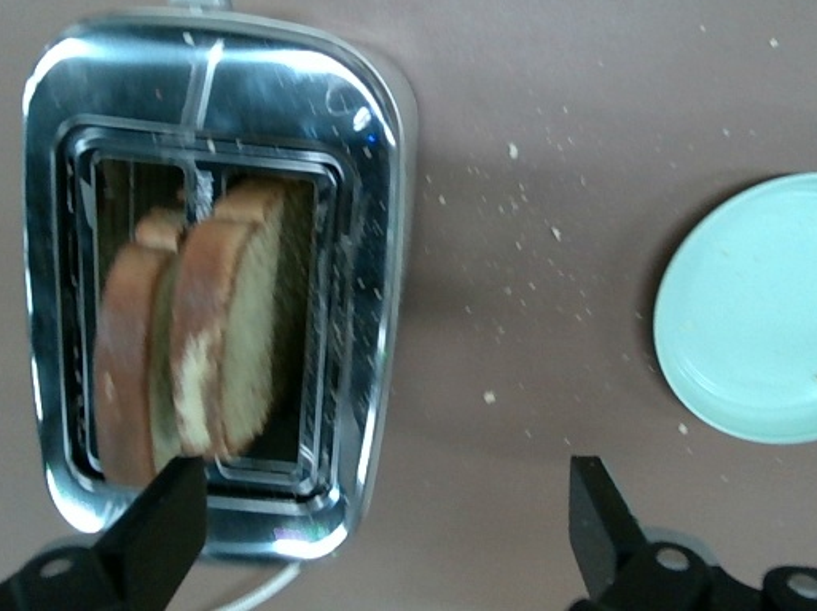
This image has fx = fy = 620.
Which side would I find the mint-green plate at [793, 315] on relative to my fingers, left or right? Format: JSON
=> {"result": "right"}
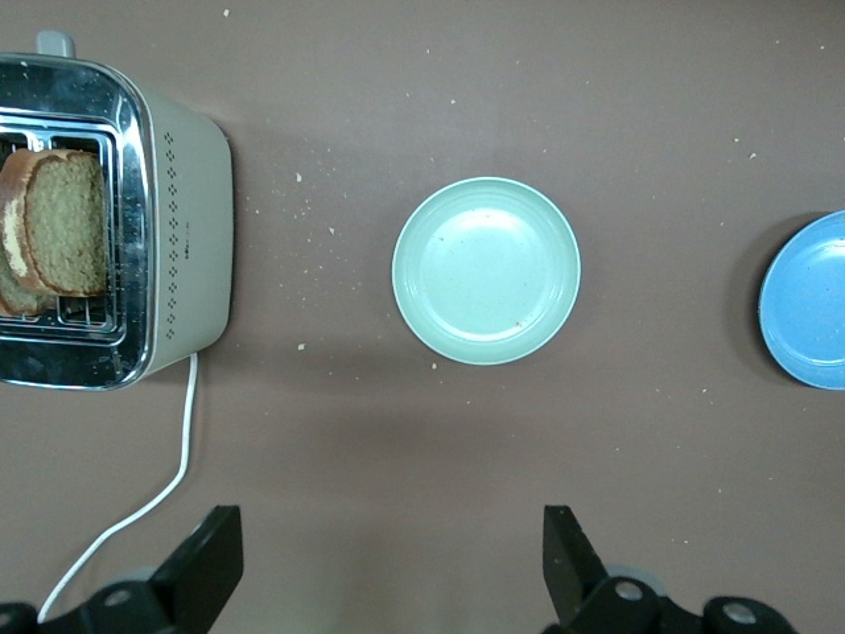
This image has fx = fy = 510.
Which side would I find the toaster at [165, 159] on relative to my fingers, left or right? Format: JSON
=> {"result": "left"}
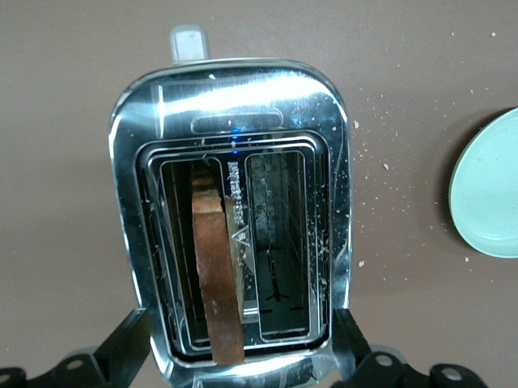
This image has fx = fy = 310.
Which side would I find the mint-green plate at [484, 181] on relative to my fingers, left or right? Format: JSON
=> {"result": "right"}
